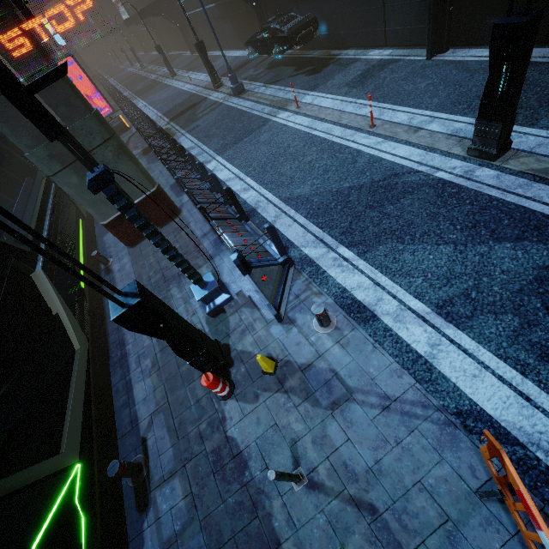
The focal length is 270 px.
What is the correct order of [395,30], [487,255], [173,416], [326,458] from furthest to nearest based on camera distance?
[395,30], [173,416], [487,255], [326,458]

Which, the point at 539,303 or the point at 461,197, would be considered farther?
the point at 461,197

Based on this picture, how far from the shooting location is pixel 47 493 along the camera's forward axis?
421cm

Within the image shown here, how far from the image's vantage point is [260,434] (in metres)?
4.48

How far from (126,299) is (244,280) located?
127 inches

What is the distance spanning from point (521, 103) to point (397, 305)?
6.54m

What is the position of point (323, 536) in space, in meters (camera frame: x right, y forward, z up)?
(0.63, 3.49, -3.33)

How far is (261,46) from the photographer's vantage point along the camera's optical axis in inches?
598

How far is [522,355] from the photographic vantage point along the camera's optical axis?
12.6ft

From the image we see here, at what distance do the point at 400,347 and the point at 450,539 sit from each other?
89.5 inches

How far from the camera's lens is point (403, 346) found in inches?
177

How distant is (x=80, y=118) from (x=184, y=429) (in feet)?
26.0

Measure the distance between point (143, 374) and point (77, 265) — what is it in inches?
144

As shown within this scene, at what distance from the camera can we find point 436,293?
480 centimetres

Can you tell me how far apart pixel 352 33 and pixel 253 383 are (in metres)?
16.1

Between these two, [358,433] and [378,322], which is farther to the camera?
[378,322]

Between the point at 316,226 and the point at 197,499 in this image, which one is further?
the point at 316,226

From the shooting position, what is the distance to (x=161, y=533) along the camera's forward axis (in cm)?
416

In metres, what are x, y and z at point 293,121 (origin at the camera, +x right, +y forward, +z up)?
(0.77, 10.98, 6.12)

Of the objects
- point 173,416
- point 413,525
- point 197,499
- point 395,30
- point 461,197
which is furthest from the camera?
point 395,30

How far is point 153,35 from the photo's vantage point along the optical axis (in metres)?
41.6

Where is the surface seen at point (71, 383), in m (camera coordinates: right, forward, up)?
(-4.28, 5.79, -2.31)

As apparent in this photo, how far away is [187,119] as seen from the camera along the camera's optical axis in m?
16.4
